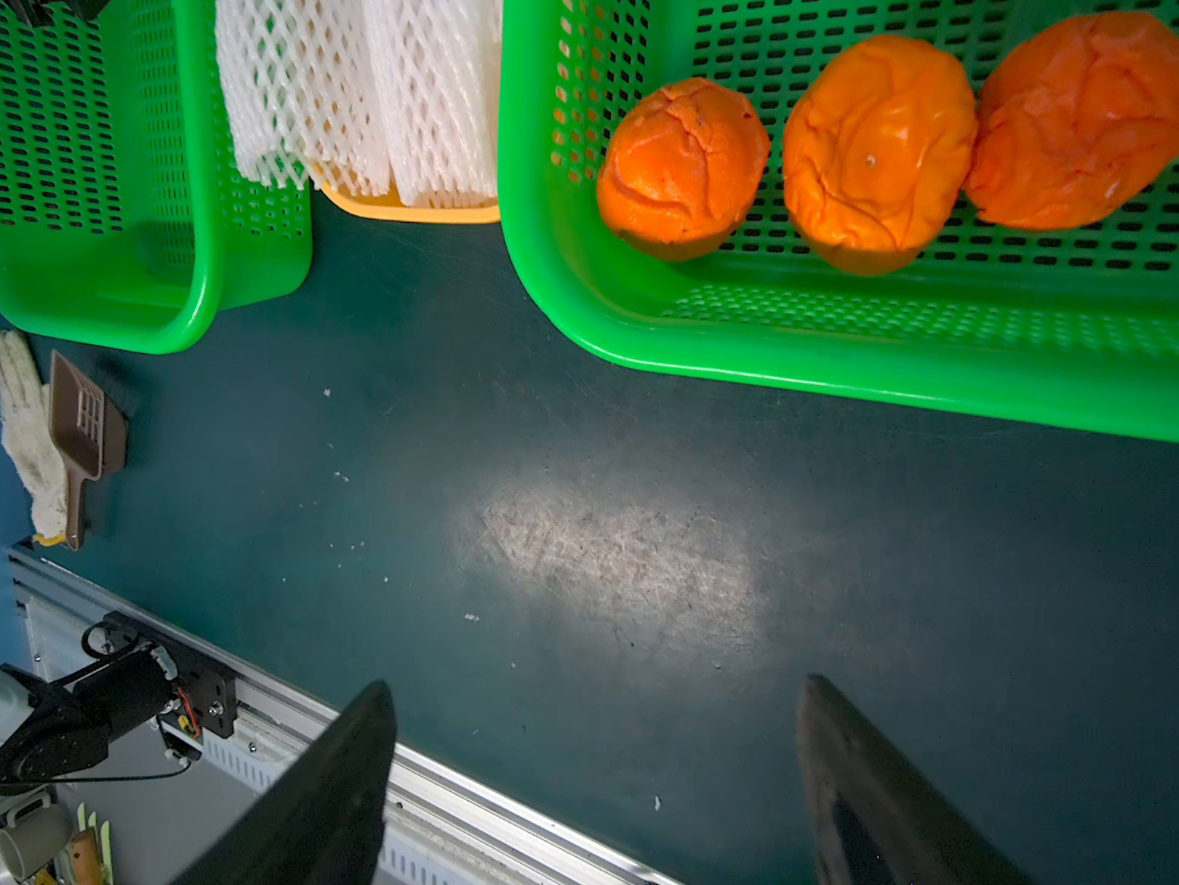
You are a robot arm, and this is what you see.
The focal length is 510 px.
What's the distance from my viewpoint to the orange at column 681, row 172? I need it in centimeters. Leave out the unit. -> 19.7
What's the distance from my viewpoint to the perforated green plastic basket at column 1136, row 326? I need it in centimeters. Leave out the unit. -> 18.3
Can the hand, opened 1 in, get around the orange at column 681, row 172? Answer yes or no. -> No.
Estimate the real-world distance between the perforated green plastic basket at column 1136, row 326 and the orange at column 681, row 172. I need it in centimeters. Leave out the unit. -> 17.2
